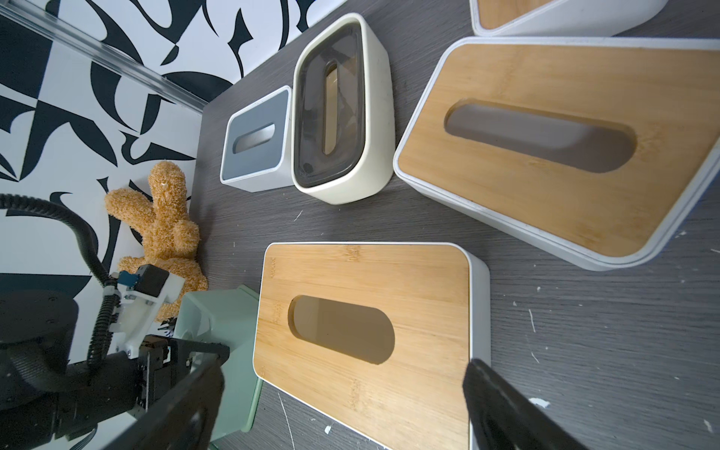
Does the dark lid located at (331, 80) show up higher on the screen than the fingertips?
Yes.
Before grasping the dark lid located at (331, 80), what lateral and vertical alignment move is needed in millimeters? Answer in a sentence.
In the plane normal to the approach direction, the tool must move to align with the dark lid located at (331, 80) by 22 mm to the left and 100 mm up.
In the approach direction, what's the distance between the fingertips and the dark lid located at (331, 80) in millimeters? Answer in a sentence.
The dark lid located at (331, 80) lies ahead of the gripper tips, along the gripper axis, by 285 mm.
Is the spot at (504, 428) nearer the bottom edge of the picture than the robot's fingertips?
Yes.
